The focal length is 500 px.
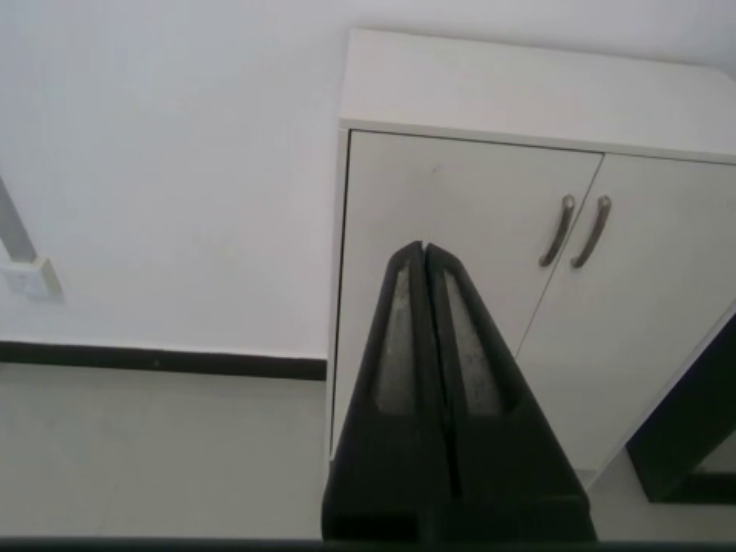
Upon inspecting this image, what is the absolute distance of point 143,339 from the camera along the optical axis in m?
0.75

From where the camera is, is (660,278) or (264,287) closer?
(660,278)

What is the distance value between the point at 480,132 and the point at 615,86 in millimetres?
179

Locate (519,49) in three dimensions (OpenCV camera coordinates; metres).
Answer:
(0.138, -0.207, 0.457)

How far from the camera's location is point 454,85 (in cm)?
37.0

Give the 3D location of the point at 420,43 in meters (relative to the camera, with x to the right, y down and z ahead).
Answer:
(0.046, -0.203, 0.440)

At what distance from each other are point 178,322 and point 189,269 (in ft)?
0.36

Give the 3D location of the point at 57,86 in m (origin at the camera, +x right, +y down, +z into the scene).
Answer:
(-0.307, -0.187, 0.507)

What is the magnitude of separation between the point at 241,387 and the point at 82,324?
0.799ft

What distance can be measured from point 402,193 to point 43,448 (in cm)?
66.7

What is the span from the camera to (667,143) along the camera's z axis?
1.102 ft

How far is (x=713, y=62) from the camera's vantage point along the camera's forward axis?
483 mm

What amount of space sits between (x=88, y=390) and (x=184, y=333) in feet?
0.58

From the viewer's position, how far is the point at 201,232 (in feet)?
2.04

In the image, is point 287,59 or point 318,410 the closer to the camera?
point 287,59

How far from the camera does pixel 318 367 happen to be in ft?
2.57

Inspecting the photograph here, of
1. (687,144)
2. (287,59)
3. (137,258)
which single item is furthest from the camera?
(137,258)

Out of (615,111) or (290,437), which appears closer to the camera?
(615,111)

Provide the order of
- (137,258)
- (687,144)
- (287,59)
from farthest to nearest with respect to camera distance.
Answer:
(137,258), (287,59), (687,144)

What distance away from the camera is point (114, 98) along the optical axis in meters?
0.51

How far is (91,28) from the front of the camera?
47.1 centimetres

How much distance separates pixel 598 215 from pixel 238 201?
1.288ft

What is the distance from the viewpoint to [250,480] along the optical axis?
690 mm
